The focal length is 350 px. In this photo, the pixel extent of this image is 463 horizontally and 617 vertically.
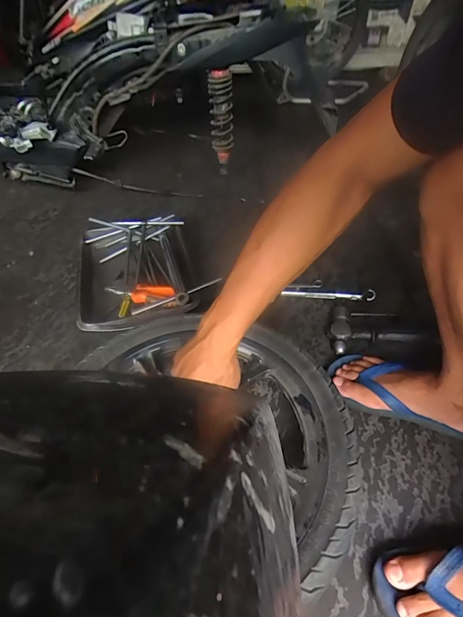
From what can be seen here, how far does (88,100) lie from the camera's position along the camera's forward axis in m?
0.908

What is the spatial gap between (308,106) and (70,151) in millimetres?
898

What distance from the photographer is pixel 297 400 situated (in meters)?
0.536

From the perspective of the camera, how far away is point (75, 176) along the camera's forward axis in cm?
104.1

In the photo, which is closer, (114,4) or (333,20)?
(114,4)

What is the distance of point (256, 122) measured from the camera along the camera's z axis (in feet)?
4.794

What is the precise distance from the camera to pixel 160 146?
1.430 metres

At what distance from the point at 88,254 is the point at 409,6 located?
5.959ft

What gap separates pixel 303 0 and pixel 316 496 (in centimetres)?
170.5

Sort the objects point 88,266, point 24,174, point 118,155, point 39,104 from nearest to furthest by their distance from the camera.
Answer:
point 88,266
point 39,104
point 24,174
point 118,155

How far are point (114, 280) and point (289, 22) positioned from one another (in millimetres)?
719

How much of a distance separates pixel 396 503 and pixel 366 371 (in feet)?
0.634

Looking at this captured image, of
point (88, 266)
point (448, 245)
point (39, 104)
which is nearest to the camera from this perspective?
point (448, 245)

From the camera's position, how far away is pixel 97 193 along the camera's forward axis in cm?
105.7

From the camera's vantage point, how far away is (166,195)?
1052 mm

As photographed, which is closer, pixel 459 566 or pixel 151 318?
pixel 459 566

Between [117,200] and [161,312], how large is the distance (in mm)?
504

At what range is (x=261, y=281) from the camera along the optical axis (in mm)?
388

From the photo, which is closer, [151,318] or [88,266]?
[151,318]

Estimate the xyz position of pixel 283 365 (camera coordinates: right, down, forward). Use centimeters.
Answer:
(8.4, 9.1, 56.7)

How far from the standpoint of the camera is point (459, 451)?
0.538 metres

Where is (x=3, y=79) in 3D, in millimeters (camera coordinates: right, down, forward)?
(-808, -812, 1252)

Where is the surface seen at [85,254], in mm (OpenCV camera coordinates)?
(-354, -131, 854)
